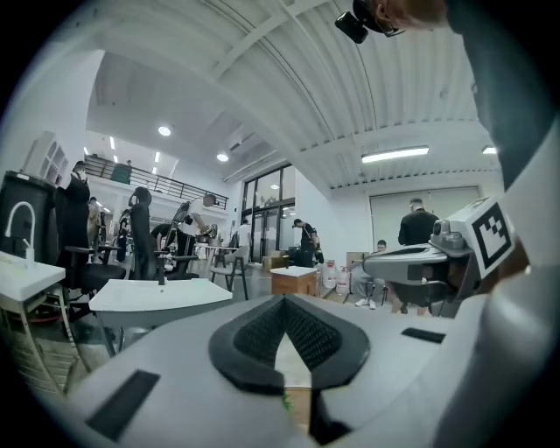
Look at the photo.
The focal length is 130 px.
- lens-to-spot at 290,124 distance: 5.6 feet.
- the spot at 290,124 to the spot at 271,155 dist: 11.6 feet.
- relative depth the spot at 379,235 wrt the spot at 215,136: -4.7 feet.
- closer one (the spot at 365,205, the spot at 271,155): The spot at 365,205.
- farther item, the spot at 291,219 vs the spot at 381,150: The spot at 291,219.
